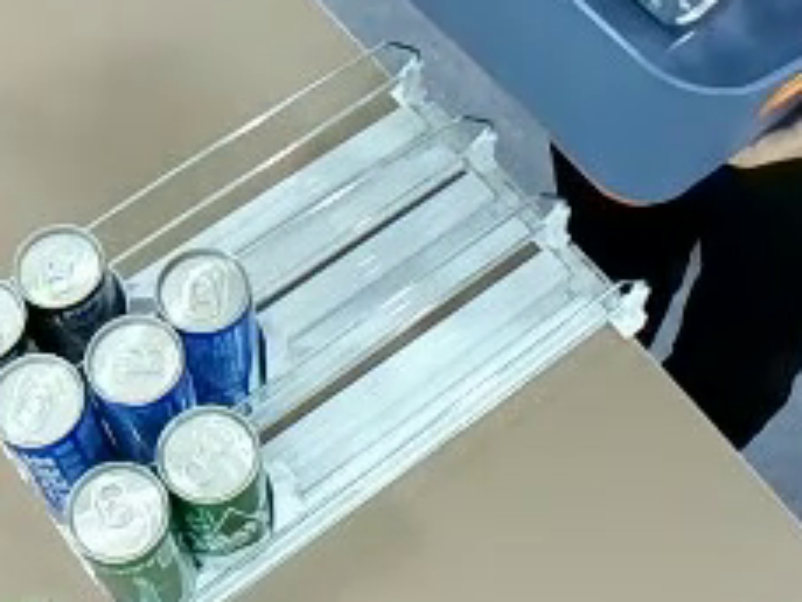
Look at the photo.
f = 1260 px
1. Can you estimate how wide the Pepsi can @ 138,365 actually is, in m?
I'd estimate 0.048 meters.
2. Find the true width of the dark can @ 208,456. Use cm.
Just about 4.7 centimeters.
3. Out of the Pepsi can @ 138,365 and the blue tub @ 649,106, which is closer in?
Pretty sure it's the blue tub.
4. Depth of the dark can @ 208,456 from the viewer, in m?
Its depth is about 0.618 meters.
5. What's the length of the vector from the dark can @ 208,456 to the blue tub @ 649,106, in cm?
They're about 27.4 centimeters apart.
